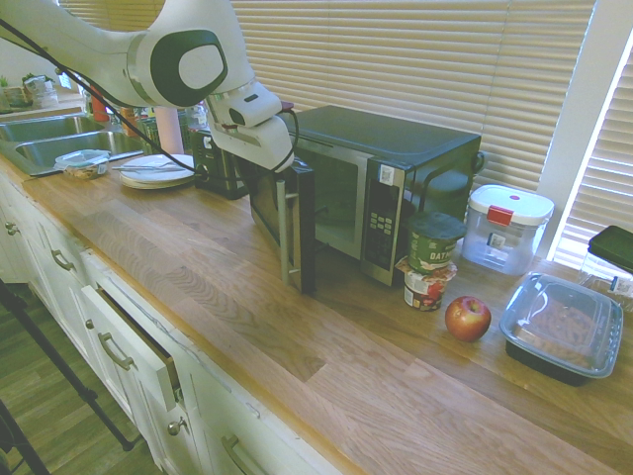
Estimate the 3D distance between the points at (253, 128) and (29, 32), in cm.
26.9
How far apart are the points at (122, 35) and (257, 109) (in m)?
0.191
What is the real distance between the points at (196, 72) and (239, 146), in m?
0.175
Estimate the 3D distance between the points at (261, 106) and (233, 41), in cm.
9.0
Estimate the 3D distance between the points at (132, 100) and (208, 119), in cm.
16.6
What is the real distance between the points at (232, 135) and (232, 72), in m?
0.117
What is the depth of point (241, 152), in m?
0.654
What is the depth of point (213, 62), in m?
0.496
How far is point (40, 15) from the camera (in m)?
0.435
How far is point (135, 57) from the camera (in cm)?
46.9
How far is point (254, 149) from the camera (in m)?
0.612
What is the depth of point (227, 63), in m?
0.520
